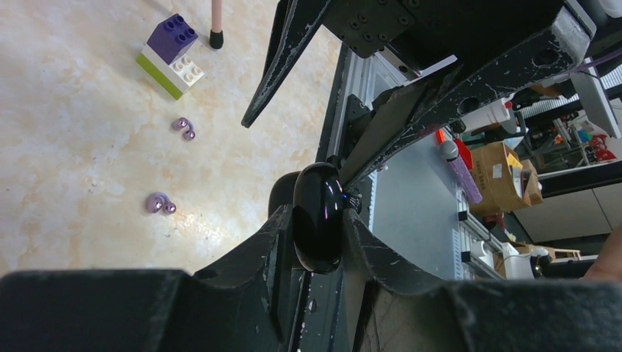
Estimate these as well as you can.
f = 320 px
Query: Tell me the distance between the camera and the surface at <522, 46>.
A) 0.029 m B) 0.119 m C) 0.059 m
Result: B
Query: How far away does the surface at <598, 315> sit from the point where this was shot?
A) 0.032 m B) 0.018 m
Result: A
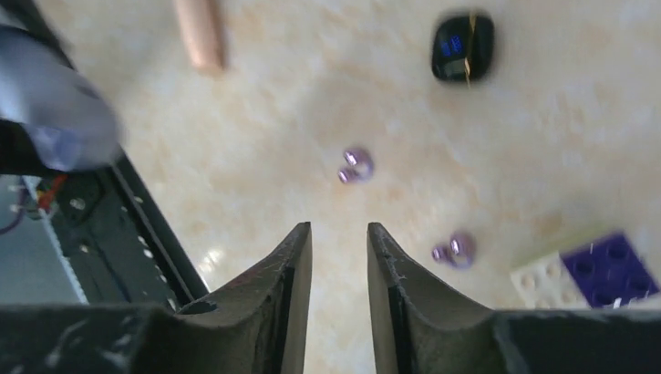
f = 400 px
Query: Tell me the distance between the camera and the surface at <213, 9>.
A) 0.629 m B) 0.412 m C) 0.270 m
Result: B
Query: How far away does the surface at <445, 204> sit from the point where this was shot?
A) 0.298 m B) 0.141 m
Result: A
